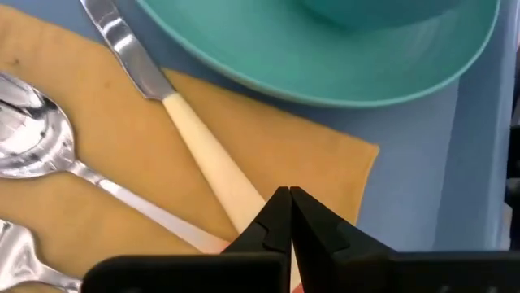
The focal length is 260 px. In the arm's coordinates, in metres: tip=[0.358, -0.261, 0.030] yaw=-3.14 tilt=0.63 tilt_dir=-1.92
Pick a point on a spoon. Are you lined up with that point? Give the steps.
Spoon: pixel (32, 139)
Where the gripper would land, going straight down: (272, 198)
Offset right in the image ≈ -0.109 m
Offset up in the image ≈ 0.024 m
Image right, in the arm's axes = (cos(yaw), sin(yaw)) = (cos(-3.14), sin(-3.14)) = (-1.000, -0.002)
Image up, in the arm's axes = (-sin(yaw), cos(yaw)) = (0.002, -1.000)
Move = offset right · image right + offset up · image up = -0.109 · (-1.000, -0.002) + 0.024 · (0.002, -1.000) = (0.109, -0.024) m
Target = tip + move = (0.358, -0.261) + (0.109, -0.024) = (0.467, -0.285) m
Length of the move = √(0.109² + (-0.024)²) = 0.112 m
Lined up (within 0.02 m)? 0.112 ≥ 0.02, so no
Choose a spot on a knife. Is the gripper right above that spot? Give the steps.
Knife: pixel (175, 122)
Where the gripper would land, going straight down: (272, 198)
Offset right in the image ≈ -0.048 m
Offset up in the image ≈ 0.035 m
Image right, in the arm's axes = (cos(yaw), sin(yaw)) = (cos(-3.14), sin(-3.14)) = (-1.000, -0.002)
Image up, in the arm's axes = (-sin(yaw), cos(yaw)) = (0.002, -1.000)
Move = offset right · image right + offset up · image up = -0.048 · (-1.000, -0.002) + 0.035 · (0.002, -1.000) = (0.048, -0.035) m
Target = tip + move = (0.358, -0.261) + (0.048, -0.035) = (0.406, -0.296) m
Length of the move = √(0.048² + (-0.035)²) = 0.059 m
Lined up (within 0.02 m)? 0.059 ≥ 0.02, so no
